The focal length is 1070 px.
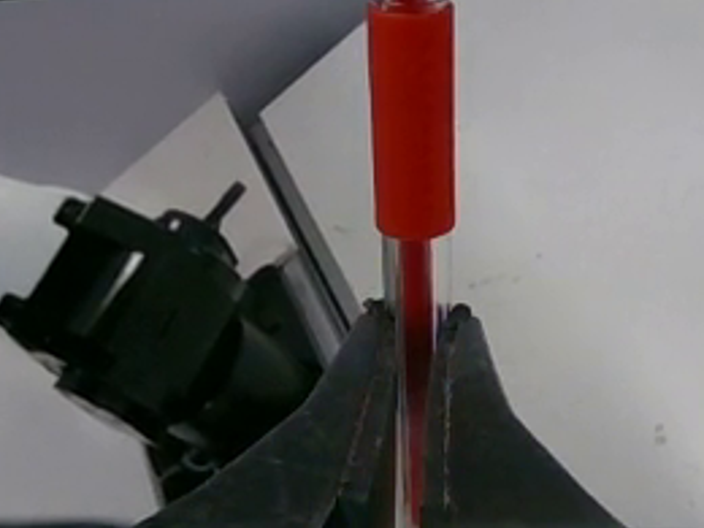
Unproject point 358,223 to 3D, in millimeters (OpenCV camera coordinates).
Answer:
(5, -23, 592)

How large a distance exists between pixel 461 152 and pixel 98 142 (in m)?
0.299

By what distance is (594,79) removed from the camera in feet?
1.766

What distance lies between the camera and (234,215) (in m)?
0.660

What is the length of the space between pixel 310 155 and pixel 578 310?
245 mm

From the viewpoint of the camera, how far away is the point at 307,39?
29.62 inches

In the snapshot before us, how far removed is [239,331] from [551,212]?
15.7 centimetres

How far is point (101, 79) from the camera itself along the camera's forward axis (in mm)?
729

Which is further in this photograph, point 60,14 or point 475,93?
point 60,14

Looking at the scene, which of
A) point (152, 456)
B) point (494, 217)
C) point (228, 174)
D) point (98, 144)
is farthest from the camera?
point (98, 144)

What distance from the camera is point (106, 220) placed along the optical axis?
17.44 inches

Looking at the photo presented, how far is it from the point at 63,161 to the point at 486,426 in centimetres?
69.2

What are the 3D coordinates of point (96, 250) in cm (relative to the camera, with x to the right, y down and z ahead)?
(-10.2, -0.6, 44.0)

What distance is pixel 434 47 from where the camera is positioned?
0.123m

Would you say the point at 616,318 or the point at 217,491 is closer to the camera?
the point at 217,491

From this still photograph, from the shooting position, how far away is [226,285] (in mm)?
454

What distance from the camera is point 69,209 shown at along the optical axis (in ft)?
1.470
